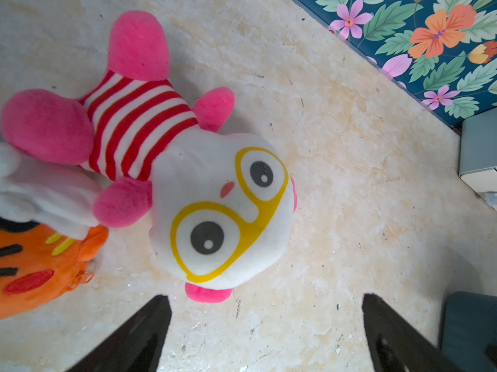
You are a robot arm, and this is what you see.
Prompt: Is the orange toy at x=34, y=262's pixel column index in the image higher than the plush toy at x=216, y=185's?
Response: No

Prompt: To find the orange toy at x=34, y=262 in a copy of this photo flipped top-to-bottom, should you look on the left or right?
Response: Left

